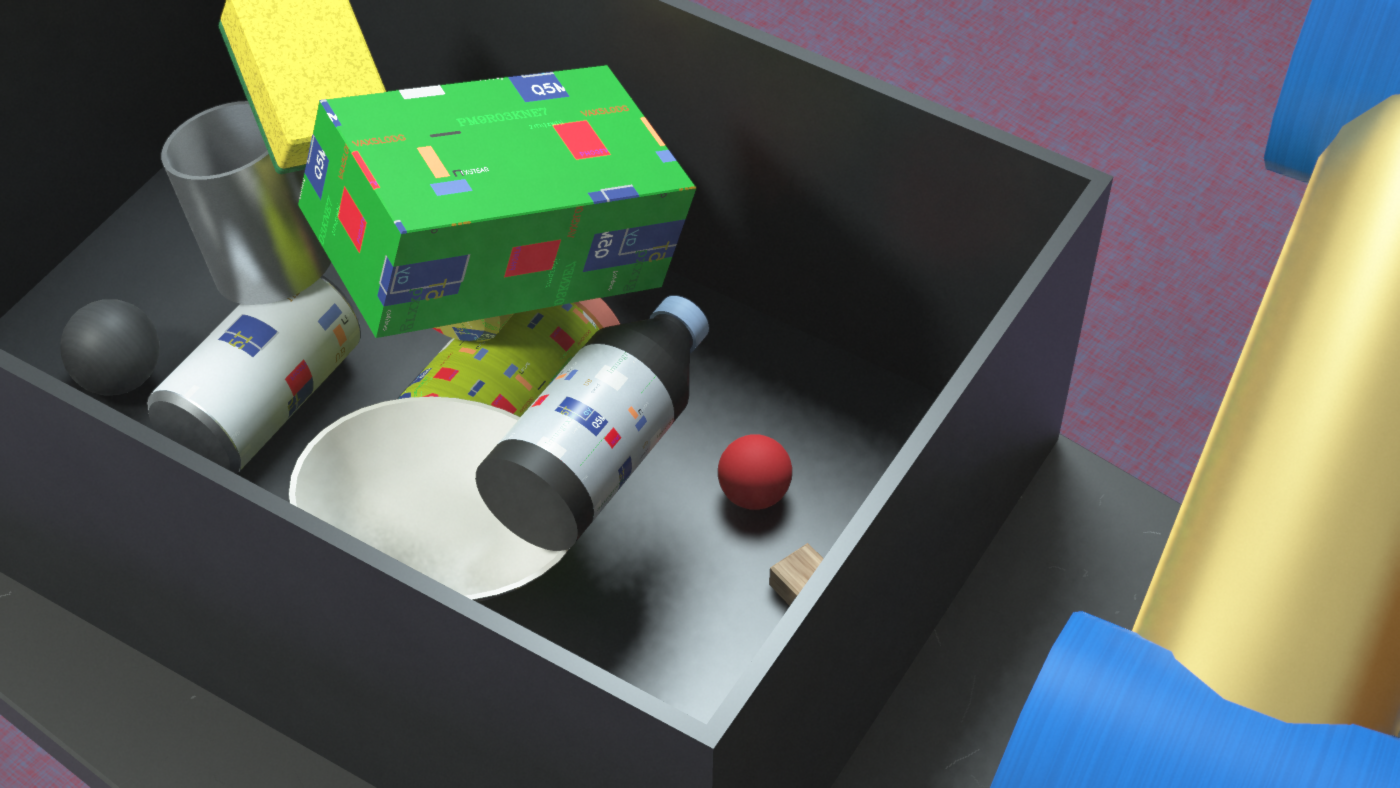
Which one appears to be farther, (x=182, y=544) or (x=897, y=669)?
(x=897, y=669)

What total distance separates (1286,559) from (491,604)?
0.74 m

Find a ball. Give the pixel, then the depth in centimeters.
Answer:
[755, 472], 129.6 centimeters

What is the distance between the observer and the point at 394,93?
46.21 inches

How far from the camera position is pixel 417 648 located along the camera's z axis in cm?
106.8

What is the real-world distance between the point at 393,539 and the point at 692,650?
0.18 metres

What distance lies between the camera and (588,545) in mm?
1310

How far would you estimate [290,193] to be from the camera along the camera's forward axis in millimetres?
1304

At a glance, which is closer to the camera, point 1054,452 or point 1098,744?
point 1098,744

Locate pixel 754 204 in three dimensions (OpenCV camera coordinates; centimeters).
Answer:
(3.2, -11.1, 135.5)

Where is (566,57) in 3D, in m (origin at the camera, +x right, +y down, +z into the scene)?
(-0.078, -0.198, 1.356)

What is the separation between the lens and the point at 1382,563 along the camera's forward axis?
1.948 feet

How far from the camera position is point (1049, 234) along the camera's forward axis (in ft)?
4.06

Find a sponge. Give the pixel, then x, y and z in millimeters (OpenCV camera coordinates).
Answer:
(295, 66), at (-222, -179, 1266)

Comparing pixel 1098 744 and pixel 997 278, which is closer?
pixel 1098 744

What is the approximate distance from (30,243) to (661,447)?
1.339 ft

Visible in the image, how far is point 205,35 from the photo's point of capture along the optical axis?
1477 mm

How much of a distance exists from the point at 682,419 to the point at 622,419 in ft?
0.64

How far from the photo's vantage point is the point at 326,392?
1.38 m
